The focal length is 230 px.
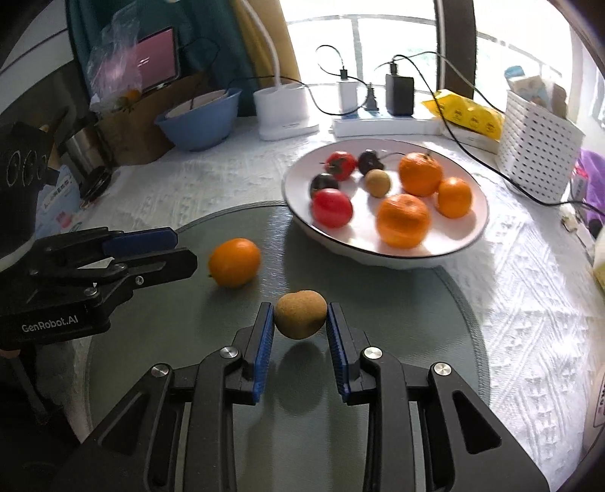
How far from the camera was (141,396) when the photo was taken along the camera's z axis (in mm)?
49

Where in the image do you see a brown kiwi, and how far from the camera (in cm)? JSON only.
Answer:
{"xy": [301, 319], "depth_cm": 10.8}

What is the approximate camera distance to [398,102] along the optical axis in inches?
10.79

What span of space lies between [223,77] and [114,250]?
455 millimetres

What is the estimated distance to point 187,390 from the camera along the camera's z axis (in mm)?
62

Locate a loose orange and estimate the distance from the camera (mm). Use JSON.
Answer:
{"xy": [235, 262], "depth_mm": 146}

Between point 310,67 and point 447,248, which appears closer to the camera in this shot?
point 447,248

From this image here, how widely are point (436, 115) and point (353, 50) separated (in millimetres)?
1588

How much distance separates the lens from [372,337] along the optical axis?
124 millimetres

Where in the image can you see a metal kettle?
(85, 159)

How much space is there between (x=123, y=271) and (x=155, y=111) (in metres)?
0.408

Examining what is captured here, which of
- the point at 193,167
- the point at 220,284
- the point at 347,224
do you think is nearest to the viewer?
the point at 220,284

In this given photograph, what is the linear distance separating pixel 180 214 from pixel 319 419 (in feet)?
0.794

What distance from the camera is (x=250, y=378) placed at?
7.0 cm

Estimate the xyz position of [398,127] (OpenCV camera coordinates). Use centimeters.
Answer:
(14.9, -18.0, 29.3)

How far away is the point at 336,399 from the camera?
0.340 feet

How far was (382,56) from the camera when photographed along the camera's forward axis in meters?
1.228

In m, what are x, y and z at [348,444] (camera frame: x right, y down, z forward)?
(0.025, 0.101, 0.085)

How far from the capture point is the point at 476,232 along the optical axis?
125mm

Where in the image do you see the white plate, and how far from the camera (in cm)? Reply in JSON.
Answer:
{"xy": [386, 259], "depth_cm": 12.2}

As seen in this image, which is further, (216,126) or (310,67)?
(310,67)

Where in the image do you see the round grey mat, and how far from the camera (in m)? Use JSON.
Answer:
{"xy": [397, 302], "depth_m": 0.135}
